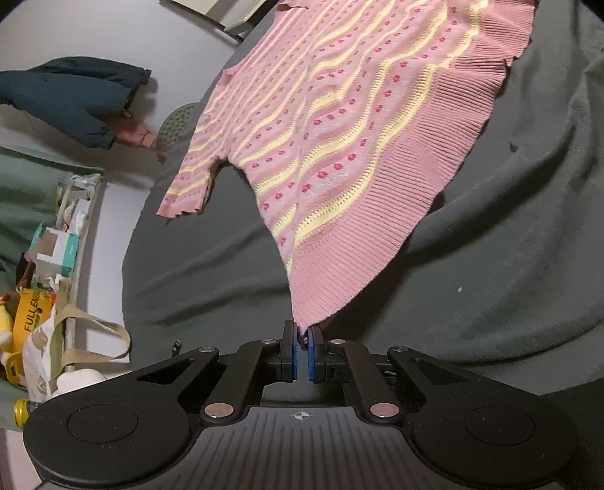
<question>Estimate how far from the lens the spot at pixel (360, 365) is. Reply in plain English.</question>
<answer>Seen from the camera, the spot at pixel (360, 365) lies at a depth of 0.086 m.</answer>
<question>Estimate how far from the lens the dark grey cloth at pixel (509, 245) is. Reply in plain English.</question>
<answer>Seen from the camera, the dark grey cloth at pixel (509, 245) lies at a depth of 0.134 m.</answer>
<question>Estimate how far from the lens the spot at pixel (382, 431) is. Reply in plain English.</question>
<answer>Seen from the camera, the spot at pixel (382, 431) lies at a depth of 0.053 m.</answer>
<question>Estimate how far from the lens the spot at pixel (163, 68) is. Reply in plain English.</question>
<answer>Seen from the camera, the spot at pixel (163, 68) lies at a depth of 1.260 m.</answer>
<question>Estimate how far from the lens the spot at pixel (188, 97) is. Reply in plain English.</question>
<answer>Seen from the camera, the spot at pixel (188, 97) lies at a depth of 1.477 m.</answer>
